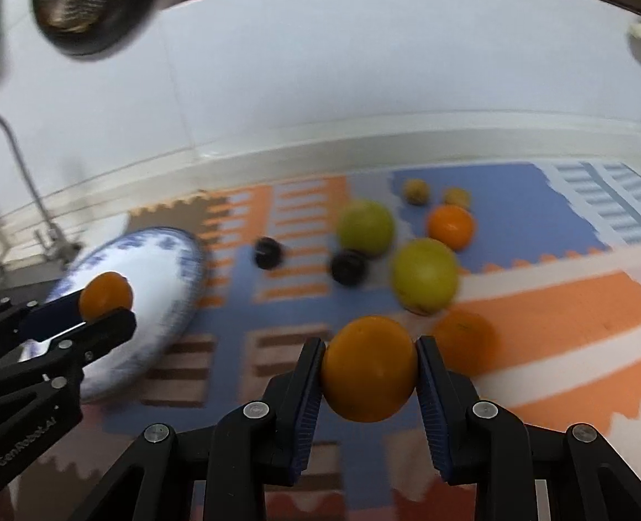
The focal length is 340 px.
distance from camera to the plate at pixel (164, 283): 28.8 cm
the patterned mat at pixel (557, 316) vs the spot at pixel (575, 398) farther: the patterned mat at pixel (557, 316)
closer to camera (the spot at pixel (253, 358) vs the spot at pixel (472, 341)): the spot at pixel (472, 341)
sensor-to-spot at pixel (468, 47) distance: 31.1 cm
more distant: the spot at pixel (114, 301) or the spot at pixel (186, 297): the spot at pixel (186, 297)
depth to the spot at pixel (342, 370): 9.8 cm
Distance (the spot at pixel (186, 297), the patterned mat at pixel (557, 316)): 28.2 cm
